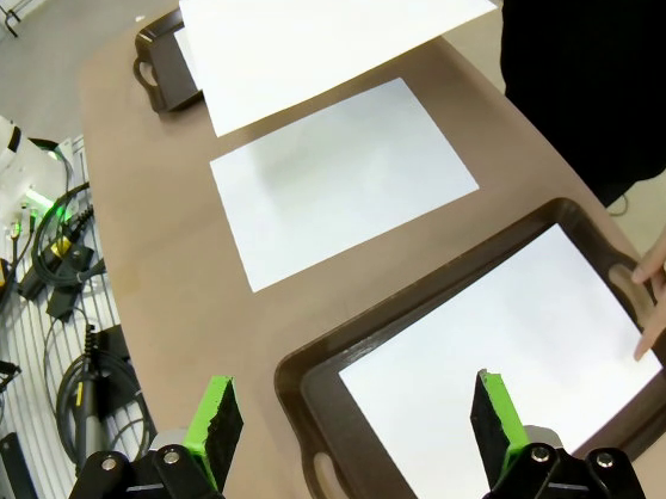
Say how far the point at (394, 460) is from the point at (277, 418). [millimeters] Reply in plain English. The point at (394, 460) and the point at (277, 418) sit about 130 mm from each other.
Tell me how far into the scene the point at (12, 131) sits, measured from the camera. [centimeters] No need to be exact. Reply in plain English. The estimated depth of the point at (12, 131) from the camera is 64 cm.
